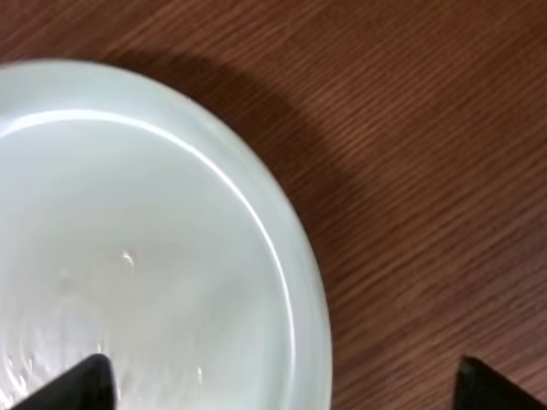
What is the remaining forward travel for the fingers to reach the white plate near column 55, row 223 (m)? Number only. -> 0.084
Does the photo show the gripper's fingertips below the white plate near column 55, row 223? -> yes
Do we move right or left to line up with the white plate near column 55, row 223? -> left
